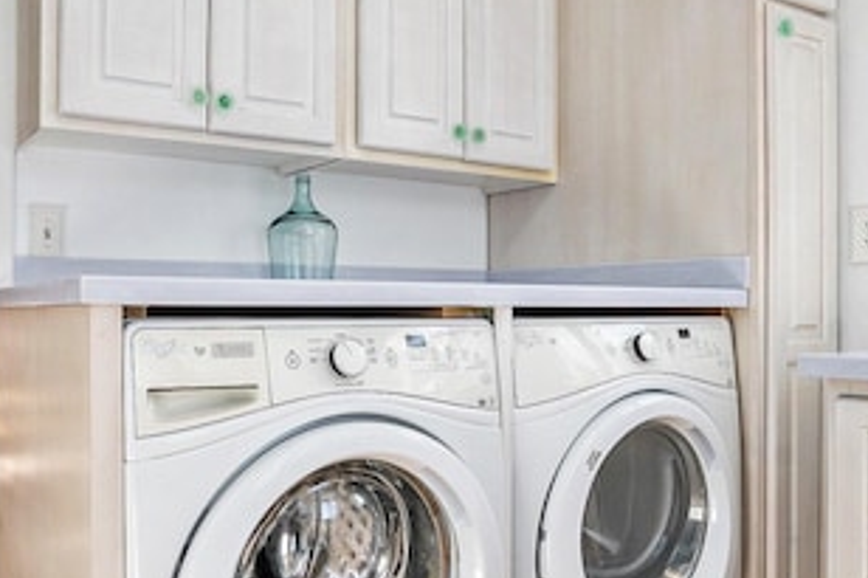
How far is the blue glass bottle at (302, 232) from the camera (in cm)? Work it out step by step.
Opposite edges: (302, 171), (302, 279)
Actual size ≈ 26.3 cm
Size in pixels = 279 - 171 = 108 px
Focal length ≈ 910 px
Depth = focal length * actual size / size in pixels = 910 * 26.3 / 108 = 221.6 cm
